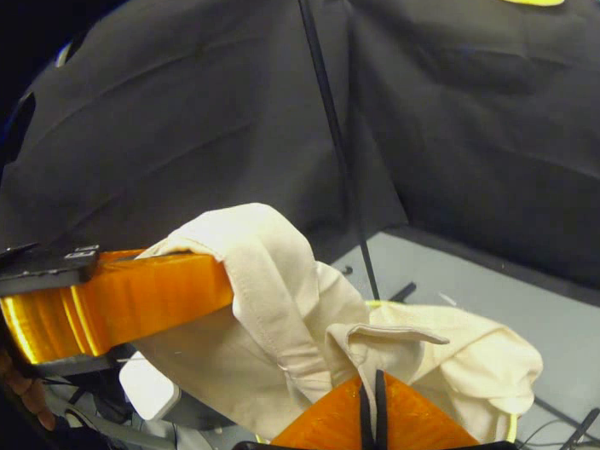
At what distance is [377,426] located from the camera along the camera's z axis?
0.244ft

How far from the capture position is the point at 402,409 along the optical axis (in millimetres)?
83

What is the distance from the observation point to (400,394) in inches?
3.75

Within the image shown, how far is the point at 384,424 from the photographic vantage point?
7.4 centimetres

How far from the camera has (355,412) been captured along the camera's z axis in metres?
0.09

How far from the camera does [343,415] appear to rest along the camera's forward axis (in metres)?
0.09

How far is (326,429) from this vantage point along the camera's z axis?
77mm
